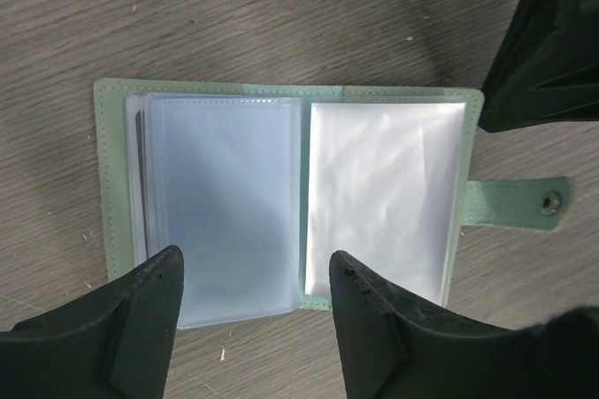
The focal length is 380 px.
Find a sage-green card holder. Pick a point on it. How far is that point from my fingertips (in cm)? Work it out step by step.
Where the fingertips would meet: pixel (254, 259), depth ≈ 14.9 cm
Sage-green card holder: pixel (381, 197), depth ≈ 16.4 cm
Forward = object depth − fingertip depth = 16.4 − 14.9 = 1.5 cm
Right of the fingertips ≈ 5.4 cm
Down from the fingertips ≈ -2.5 cm
Total distance = √(forward² + right² + down²) = √(1.5² + 5.4² + (-2.5)²) = 6.1 cm
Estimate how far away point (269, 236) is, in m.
0.17
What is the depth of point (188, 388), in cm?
18.8
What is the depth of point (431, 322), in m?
0.08
